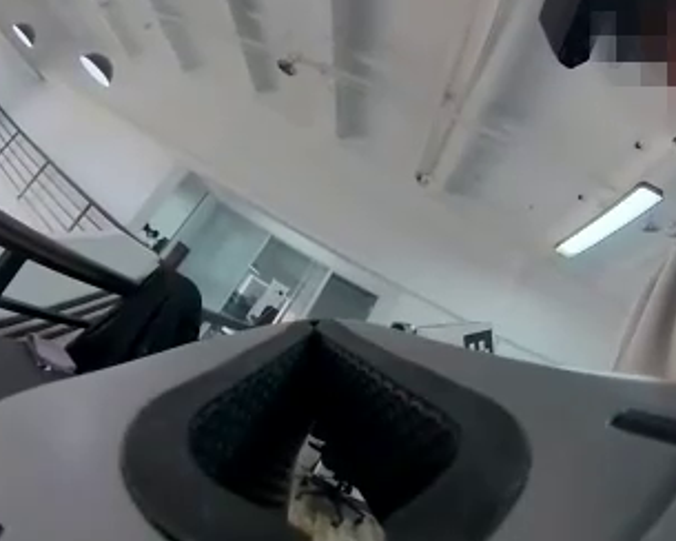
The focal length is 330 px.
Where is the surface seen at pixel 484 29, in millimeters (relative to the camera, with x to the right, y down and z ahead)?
(991, -1467, 1685)

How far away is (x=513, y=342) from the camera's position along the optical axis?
349.4 cm

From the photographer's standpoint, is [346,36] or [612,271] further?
[612,271]

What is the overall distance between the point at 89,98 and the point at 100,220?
92.27 inches

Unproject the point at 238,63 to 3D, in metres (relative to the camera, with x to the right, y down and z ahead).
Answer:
(-1.333, -2.673, 3.701)

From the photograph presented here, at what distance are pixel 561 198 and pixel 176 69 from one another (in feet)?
18.291

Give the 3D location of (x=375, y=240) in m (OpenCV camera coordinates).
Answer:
(0.444, -0.341, 3.983)

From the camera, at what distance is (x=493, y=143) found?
2796 mm

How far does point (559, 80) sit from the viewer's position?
1.905 m

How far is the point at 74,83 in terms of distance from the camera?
419.9 cm

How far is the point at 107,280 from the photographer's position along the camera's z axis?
1.033m

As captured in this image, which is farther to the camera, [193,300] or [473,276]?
[473,276]

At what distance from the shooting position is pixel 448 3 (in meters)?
1.818

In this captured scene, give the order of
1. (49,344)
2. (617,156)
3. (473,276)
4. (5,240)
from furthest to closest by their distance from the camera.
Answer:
1. (473,276)
2. (617,156)
3. (49,344)
4. (5,240)

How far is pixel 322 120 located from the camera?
4.010m

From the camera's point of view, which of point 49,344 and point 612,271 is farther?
point 612,271

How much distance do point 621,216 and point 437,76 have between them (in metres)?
1.818

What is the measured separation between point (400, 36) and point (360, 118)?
1.376 metres

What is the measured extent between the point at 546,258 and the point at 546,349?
102.9cm

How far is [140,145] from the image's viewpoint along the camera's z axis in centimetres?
426.1

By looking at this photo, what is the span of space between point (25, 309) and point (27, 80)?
22.649 ft

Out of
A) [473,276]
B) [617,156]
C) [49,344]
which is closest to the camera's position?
[49,344]

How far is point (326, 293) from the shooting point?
17.463 feet
